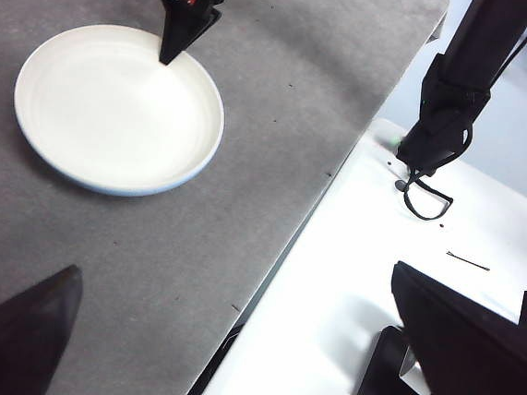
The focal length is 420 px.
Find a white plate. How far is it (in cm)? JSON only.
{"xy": [125, 123], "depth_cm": 49.3}
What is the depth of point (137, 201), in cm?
46.4
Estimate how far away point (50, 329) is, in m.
0.104
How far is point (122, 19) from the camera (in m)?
0.630
